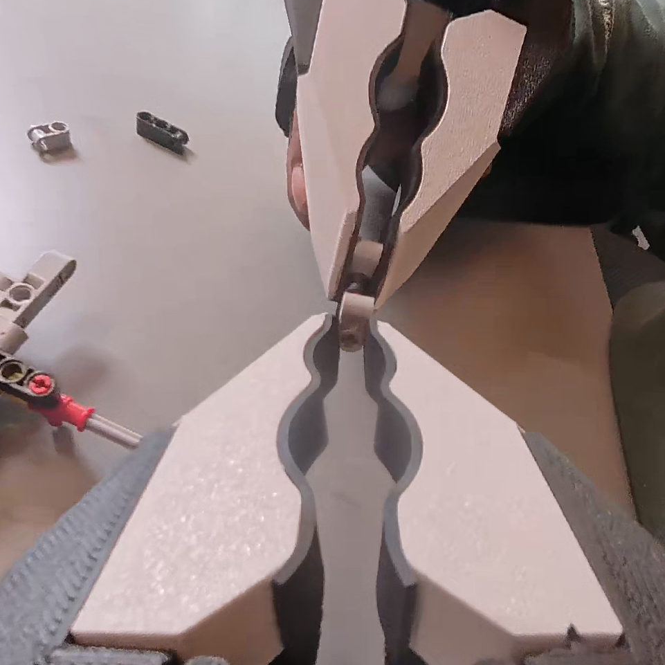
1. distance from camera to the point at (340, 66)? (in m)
The estimated depth of the point at (340, 66) from the camera is 0.168 metres.
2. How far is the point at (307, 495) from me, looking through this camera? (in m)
The point at (307, 495) lies at roughly 0.081 metres from the camera.
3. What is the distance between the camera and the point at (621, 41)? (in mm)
The camera is separated from the point at (621, 41) by 312 millimetres.
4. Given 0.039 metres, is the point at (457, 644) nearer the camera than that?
nope
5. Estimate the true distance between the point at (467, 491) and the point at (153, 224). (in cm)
The distance from the point at (467, 491) to the point at (153, 224) is 19.1 centimetres.
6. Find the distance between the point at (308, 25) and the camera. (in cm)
The depth of the point at (308, 25) is 16.9 centimetres.
